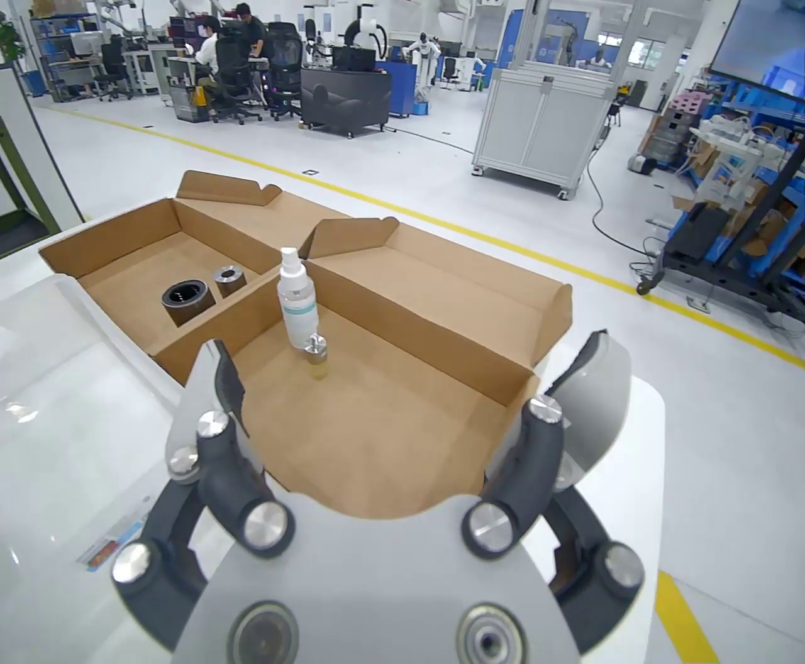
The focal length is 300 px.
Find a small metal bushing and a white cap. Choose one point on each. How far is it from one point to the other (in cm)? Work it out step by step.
Small metal bushing: pixel (188, 298), depth ≈ 36.9 cm
White cap: pixel (292, 273), depth ≈ 31.3 cm
Gap across the image ≈ 14.8 cm
Depth gap = 36.9 - 31.3 = 5.6 cm
Straight-line distance = sqrt(gap across the image^2 + depth gap^2) = sqrt(14.8^2 + 5.6^2) = 15.8 cm
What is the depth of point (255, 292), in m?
0.369
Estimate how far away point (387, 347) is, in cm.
40.2
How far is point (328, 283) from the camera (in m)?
0.417
